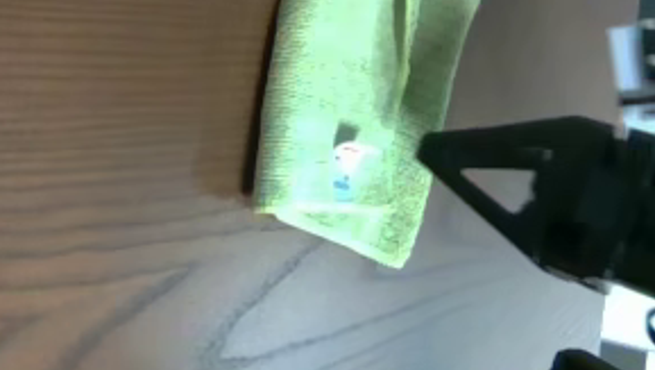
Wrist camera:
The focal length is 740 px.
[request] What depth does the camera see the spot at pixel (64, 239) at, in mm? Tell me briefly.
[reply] The spot at pixel (64, 239) has a depth from the camera of 257 millimetres.
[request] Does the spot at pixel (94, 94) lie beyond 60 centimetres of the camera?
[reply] No.
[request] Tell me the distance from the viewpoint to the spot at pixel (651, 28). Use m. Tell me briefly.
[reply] The depth of the spot at pixel (651, 28) is 0.361 metres.
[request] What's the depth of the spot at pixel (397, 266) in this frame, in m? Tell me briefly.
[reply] Relative to the camera, the spot at pixel (397, 266) sits at a depth of 0.461 metres.
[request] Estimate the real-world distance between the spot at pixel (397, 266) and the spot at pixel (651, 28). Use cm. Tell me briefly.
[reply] Between the spot at pixel (397, 266) and the spot at pixel (651, 28), the distance is 18.9 centimetres.
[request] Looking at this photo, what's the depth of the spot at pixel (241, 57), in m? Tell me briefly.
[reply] In this image, the depth of the spot at pixel (241, 57) is roughly 0.324 metres.
